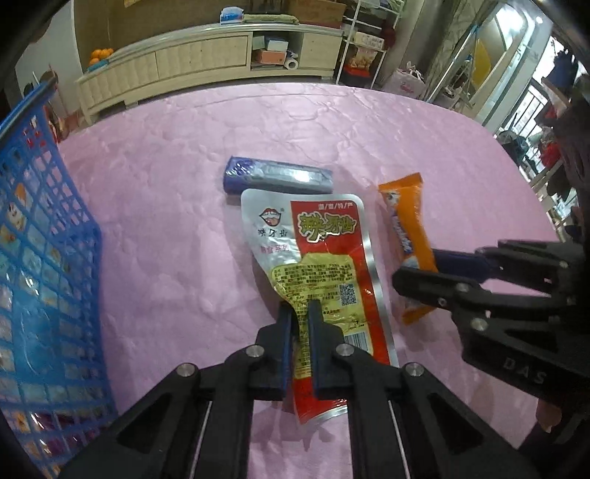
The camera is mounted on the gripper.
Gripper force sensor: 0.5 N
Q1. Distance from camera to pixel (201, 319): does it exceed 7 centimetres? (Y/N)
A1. Y.

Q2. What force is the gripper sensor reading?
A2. The gripper force sensor reads 0.5 N.

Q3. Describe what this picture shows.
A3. Black gripper jaws reach toward packaged snacks on a pink-covered table, with a blue plastic basket on the left and a cabinet in the background.

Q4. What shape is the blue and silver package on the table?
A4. It is long and narrow, roughly like a cylinder.

